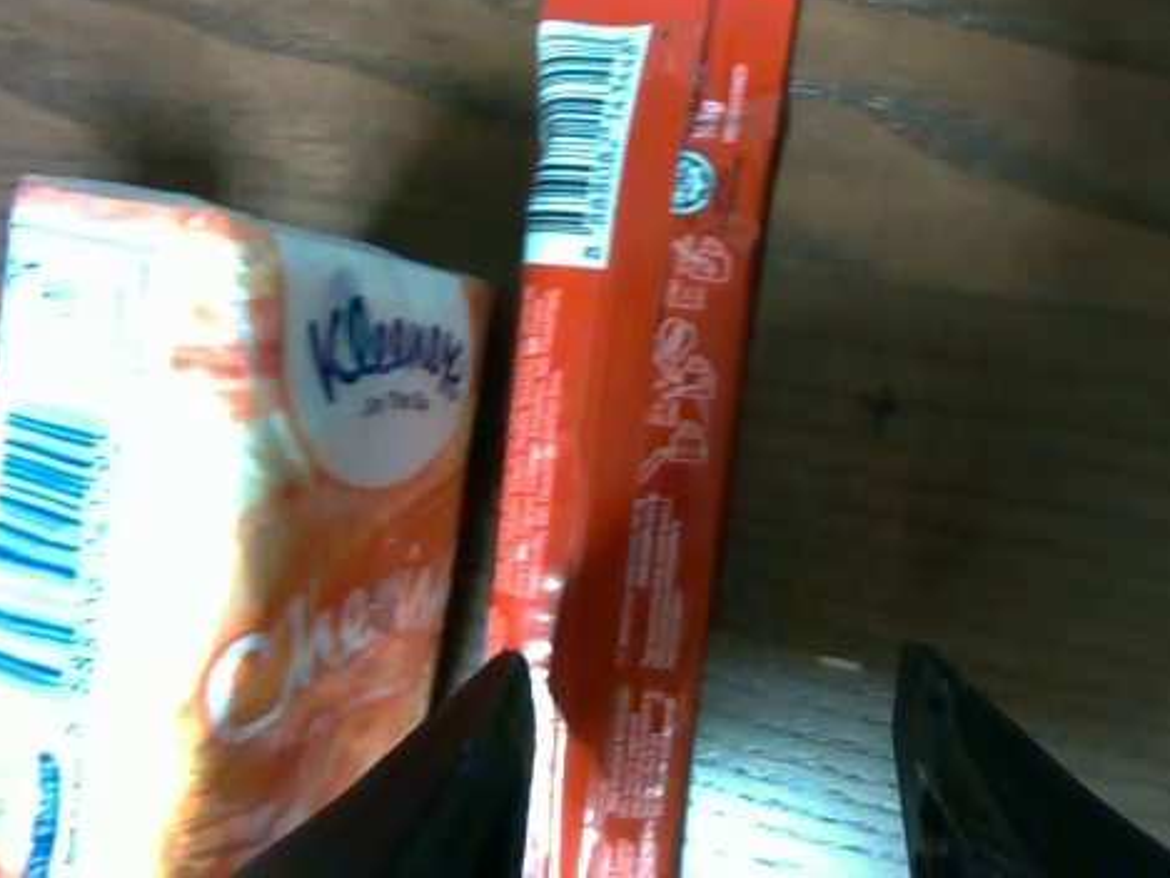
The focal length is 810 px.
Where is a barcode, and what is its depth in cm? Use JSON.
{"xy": [36, 644], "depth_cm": 7.0}
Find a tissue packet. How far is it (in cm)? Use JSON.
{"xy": [235, 382], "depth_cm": 6.7}
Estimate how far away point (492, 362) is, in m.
0.115
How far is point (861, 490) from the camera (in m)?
0.107
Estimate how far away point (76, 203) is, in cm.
6.7
